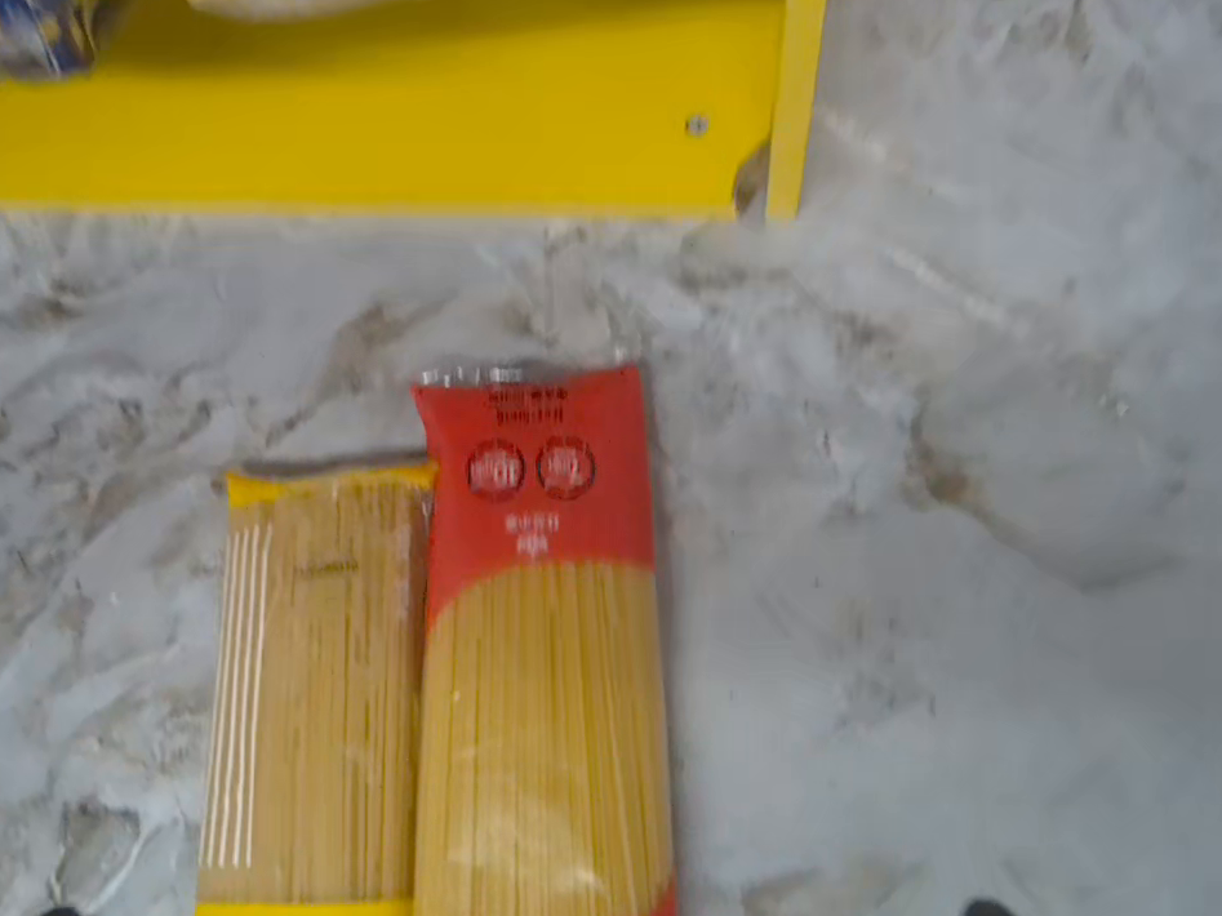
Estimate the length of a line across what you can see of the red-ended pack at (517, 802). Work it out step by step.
True size ≈ 7.9 cm
Endpoints: (417, 802), (669, 802)
Size in pixels = 669 - 417 = 252 px
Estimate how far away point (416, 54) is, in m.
0.409
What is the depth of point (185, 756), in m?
0.325
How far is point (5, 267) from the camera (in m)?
0.430
